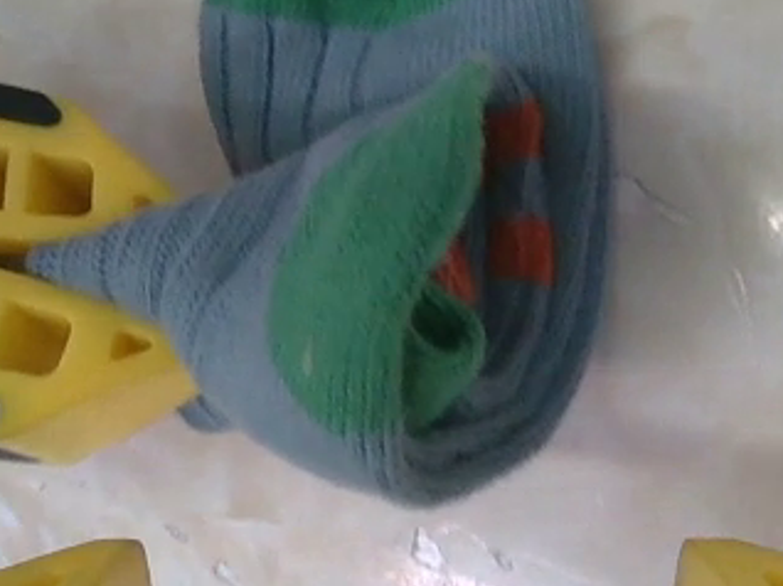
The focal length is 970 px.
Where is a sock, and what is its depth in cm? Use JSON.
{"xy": [304, 291], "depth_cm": 12.4}
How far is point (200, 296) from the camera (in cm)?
14.0
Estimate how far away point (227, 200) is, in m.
0.146
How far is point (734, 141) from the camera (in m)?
0.156
